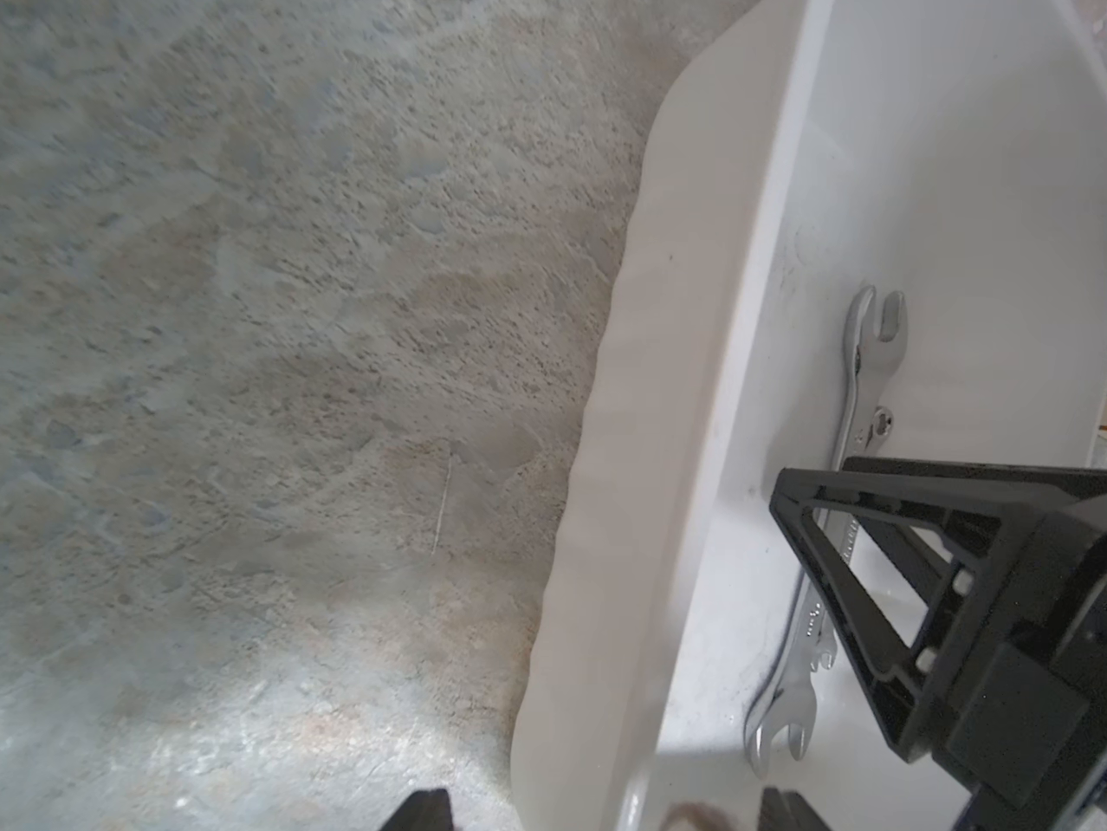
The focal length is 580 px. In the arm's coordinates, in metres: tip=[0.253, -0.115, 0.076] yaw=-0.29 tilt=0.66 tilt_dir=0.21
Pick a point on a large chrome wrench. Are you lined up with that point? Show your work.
Large chrome wrench: pixel (785, 706)
Where the gripper would land if lowered straight down: (613, 805)
Offset right in the picture ≈ 0.114 m
Offset up in the picture ≈ -0.047 m (measured in the arm's xy plane; from this camera angle, the point appears above the landing spot)
Picture right, in the arm's axes = (cos(yaw), sin(yaw)) = (cos(-0.29), sin(-0.29)) = (0.958, -0.286)
Picture up, in the arm's axes = (-sin(yaw), cos(yaw)) = (0.286, 0.958)
Move = offset right * picture right + offset up * picture up = 0.114 * (0.958, -0.286) + (-0.047) * (0.286, 0.958) = (0.096, -0.078) m
Target = tip + move = (0.253, -0.115) + (0.096, -0.078) = (0.349, -0.193) m
Distance to move = sqrt(0.096^2 + (-0.078)^2) = 0.124 m
Lined up (within 0.02 m)? 0.124 >= 0.02, so no
